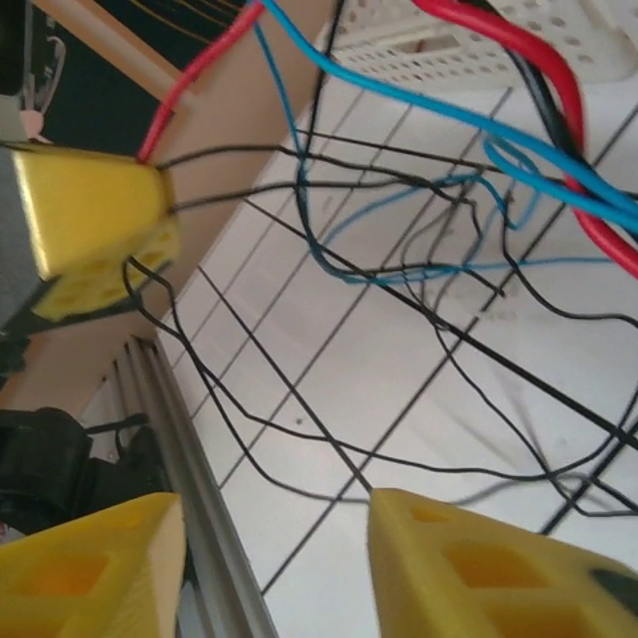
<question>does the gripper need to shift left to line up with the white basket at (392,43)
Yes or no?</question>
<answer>No</answer>
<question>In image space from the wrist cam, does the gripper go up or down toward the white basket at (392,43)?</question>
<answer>Up</answer>
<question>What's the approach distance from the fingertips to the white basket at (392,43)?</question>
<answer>34.2 centimeters</answer>
